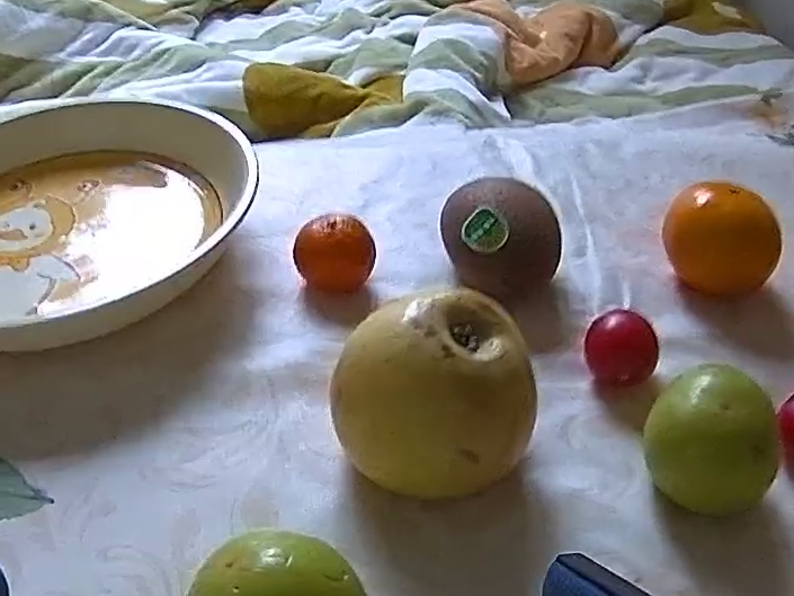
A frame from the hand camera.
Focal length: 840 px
Q: For the kiwi, the stationary target, which direction must the tiny mandarin be moved horizontally in the image?
A: right
Q: what move in the camera's directions, left/right, up/down and forward/back, gets the big yellow apple at <433, 392> to where the tiny mandarin at <335, 251> is?
A: left by 0.023 meters, then up by 0.056 meters, then forward by 0.098 meters
Q: Is the 0.02 meters finger gap too small to fit the tiny mandarin? Return a boolean.
A: true
Q: On the screen, to get to the big yellow apple, which vertical direction does the kiwi need to take?
A: down
